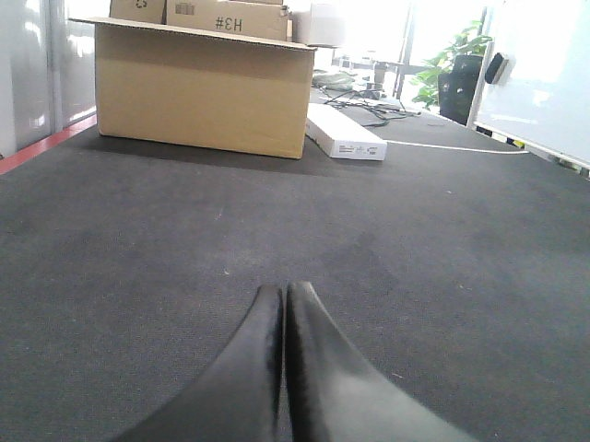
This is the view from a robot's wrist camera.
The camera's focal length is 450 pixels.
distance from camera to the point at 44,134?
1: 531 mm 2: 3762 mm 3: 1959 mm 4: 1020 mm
4

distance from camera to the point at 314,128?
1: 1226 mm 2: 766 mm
1

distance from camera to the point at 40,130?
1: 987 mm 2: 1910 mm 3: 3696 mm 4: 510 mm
1

